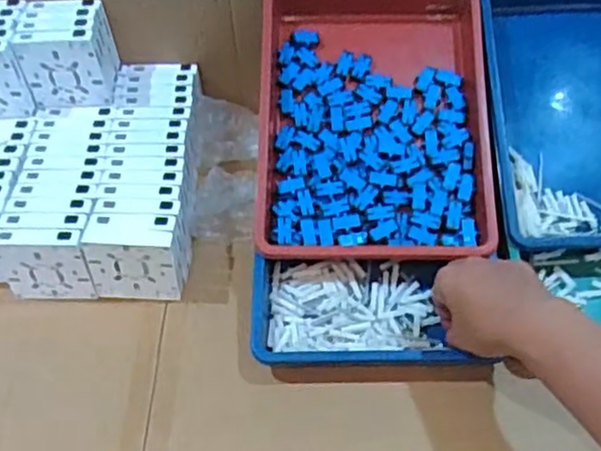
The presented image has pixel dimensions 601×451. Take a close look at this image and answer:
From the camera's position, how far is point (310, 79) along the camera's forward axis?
2.394ft

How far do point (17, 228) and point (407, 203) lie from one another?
1.269 ft

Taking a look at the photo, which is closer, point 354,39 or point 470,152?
point 470,152

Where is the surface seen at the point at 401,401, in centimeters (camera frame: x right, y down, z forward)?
(9.2, 16.0, 59.5)

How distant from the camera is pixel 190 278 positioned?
70.5cm

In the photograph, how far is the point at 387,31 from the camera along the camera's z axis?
2.483 ft

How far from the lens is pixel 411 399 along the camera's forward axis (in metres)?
0.595

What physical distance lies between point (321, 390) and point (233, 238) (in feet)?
0.694

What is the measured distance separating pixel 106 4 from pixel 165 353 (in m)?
0.421

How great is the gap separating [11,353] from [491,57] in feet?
1.907

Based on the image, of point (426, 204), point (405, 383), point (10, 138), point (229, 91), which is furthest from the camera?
point (229, 91)

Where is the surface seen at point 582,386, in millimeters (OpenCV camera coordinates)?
(182, 104, 420)

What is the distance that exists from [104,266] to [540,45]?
523 millimetres

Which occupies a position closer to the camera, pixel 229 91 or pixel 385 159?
pixel 385 159

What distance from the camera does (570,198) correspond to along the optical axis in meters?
0.676

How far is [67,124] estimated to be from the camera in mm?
757

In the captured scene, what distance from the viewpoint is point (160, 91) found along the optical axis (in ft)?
2.598

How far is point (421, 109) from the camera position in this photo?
0.716m

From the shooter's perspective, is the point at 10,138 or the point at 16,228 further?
the point at 10,138

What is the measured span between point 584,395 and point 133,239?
1.367ft

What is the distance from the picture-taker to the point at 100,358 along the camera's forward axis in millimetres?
649

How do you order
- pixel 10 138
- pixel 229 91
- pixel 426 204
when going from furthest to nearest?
pixel 229 91 > pixel 10 138 > pixel 426 204

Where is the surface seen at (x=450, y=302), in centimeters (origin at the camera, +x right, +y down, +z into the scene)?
(12.7, 6.5, 55.4)
